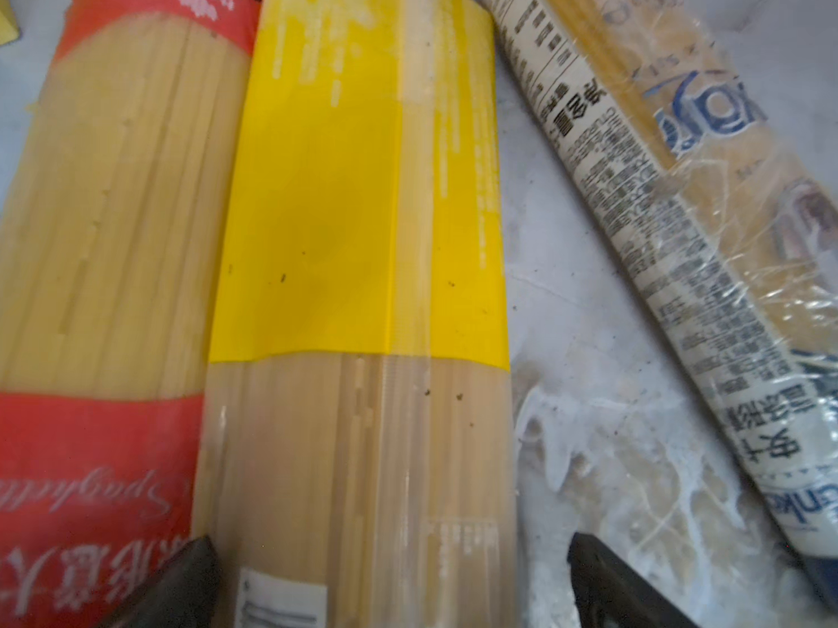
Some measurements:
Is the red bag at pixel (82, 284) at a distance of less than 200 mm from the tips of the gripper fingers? yes
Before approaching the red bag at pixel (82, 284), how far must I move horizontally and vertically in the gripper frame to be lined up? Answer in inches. 3.1 to the left, 2.3 up
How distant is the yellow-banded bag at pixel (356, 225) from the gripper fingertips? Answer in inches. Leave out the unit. 3.2
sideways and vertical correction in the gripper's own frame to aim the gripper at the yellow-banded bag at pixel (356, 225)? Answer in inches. 0.3 to the left, 2.7 up
